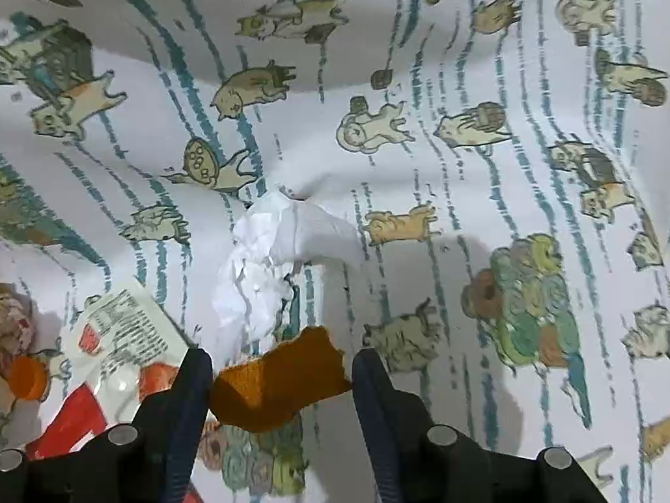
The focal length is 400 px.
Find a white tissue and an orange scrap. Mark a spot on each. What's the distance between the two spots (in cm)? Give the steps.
White tissue: at (284, 232), depth ≈ 20.1 cm
Orange scrap: at (258, 397), depth ≈ 10.9 cm
Gap across the image ≈ 5.3 cm
Depth gap = 20.1 - 10.9 = 9.2 cm
Straight-line distance = sqrt(gap across the image^2 + depth gap^2) = sqrt(5.3^2 + 9.2^2) = 10.6 cm
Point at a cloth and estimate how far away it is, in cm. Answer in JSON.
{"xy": [446, 32], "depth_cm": 16.7}
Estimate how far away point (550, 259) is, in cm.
18.9
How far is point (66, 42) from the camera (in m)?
0.133
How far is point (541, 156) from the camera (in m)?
0.206
